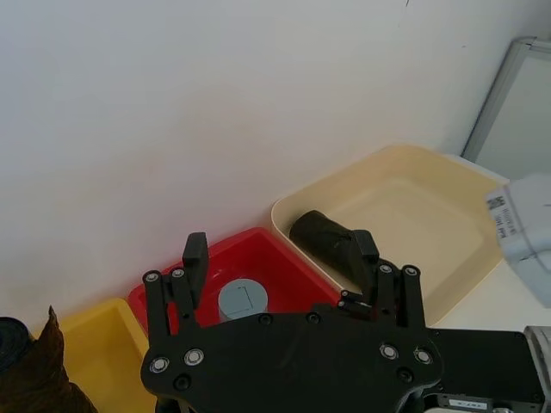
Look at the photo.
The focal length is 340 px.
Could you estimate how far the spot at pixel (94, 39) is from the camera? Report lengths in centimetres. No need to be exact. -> 24
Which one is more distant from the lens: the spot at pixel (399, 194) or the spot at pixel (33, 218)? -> spot at pixel (399, 194)
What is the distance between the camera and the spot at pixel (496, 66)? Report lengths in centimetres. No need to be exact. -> 74
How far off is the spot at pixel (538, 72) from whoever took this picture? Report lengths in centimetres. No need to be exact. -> 71
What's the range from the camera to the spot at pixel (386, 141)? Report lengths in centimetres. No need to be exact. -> 59
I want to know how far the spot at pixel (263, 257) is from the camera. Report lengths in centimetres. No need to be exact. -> 45
